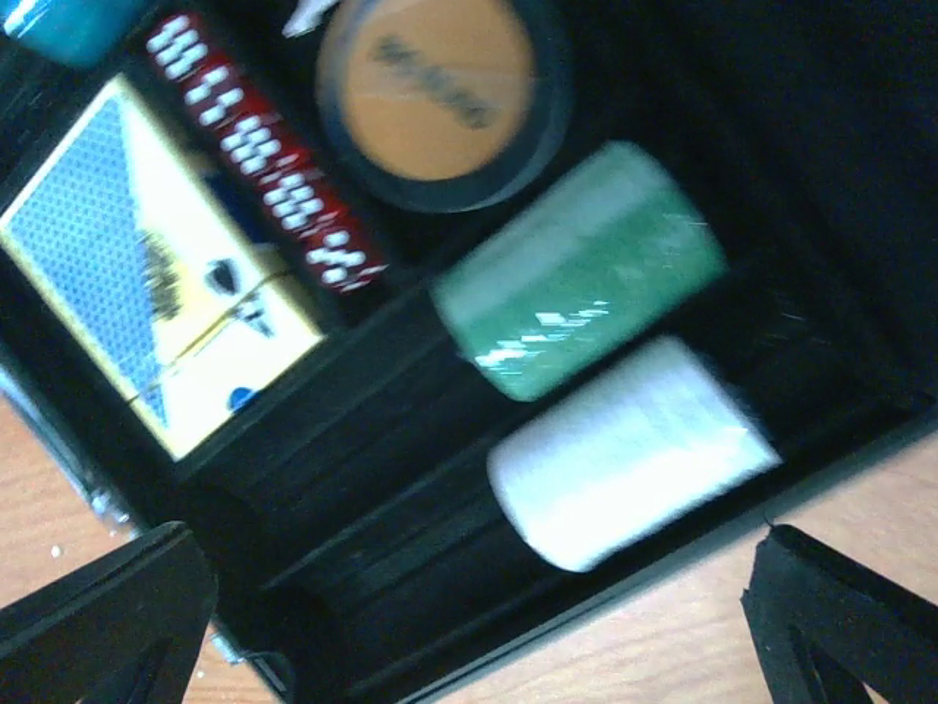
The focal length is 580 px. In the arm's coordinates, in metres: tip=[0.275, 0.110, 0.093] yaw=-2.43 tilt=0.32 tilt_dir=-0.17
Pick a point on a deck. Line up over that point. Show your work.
Deck: at (163, 314)
Going straight down, the gripper lands at: (519, 448)
Error right in the image ~ -0.104 m
Error up in the image ~ 0.029 m
Image right, in the arm's axes = (cos(yaw), sin(yaw)) = (cos(-2.43), sin(-2.43)) = (-0.757, -0.653)
Image up, in the arm's axes = (-sin(yaw), cos(yaw)) = (0.653, -0.757)
Move = error right * image right + error up * image up = -0.104 * (-0.757, -0.653) + 0.029 * (0.653, -0.757) = (0.098, 0.046) m
Goal = tip + move = (0.275, 0.110) + (0.098, 0.046) = (0.373, 0.156) m
Distance to move = sqrt(0.098**2 + 0.046**2) = 0.108 m
Lined up before moving (within 0.02 m)? 0.108 >= 0.02, so no
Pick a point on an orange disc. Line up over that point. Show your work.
Orange disc: at (427, 66)
Going straight down, the gripper lands at: (519, 448)
Error right in the image ~ -0.027 m
Error up in the image ~ 0.093 m
Image right, in the arm's axes = (cos(yaw), sin(yaw)) = (cos(-2.43), sin(-2.43)) = (-0.757, -0.653)
Image up, in the arm's axes = (-sin(yaw), cos(yaw)) = (0.653, -0.757)
Move = error right * image right + error up * image up = -0.027 * (-0.757, -0.653) + 0.093 * (0.653, -0.757) = (0.081, -0.053) m
Goal = tip + move = (0.275, 0.110) + (0.081, -0.053) = (0.356, 0.057) m
Distance to move = sqrt(0.081**2 + (-0.053)**2) = 0.097 m
Lined up before moving (within 0.02 m)? 0.097 >= 0.02, so no
